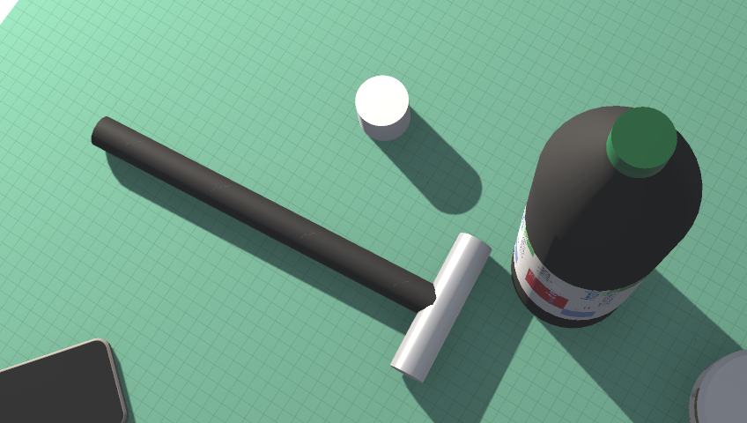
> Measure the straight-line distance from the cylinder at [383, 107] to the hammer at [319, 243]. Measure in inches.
4.4
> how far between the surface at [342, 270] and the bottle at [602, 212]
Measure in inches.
11.4
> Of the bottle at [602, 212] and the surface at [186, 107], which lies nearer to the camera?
bottle at [602, 212]
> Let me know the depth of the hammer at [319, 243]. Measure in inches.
31.0
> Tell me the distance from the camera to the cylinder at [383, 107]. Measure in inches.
31.5
